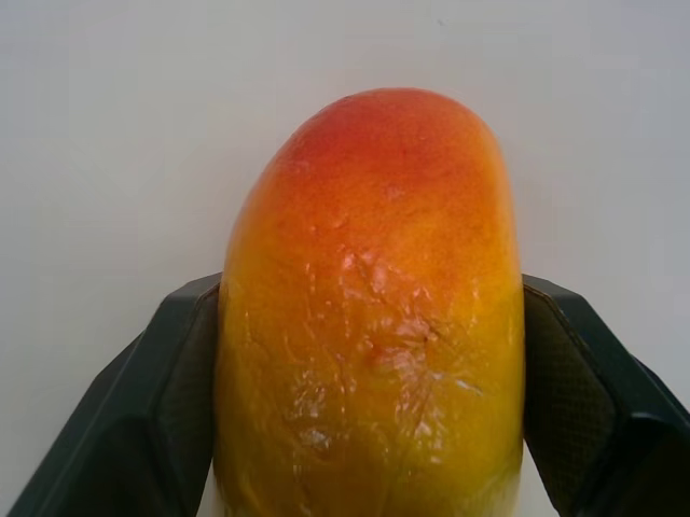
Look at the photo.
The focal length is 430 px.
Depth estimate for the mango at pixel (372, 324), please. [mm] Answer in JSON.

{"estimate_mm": 61}

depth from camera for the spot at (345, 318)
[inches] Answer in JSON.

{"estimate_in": 2.4}

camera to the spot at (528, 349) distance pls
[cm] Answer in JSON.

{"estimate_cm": 7.4}

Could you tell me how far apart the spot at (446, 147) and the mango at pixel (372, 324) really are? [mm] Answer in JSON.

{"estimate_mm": 33}

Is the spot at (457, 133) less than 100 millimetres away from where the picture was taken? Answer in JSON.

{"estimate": true}

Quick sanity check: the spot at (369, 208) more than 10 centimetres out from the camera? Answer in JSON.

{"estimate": false}

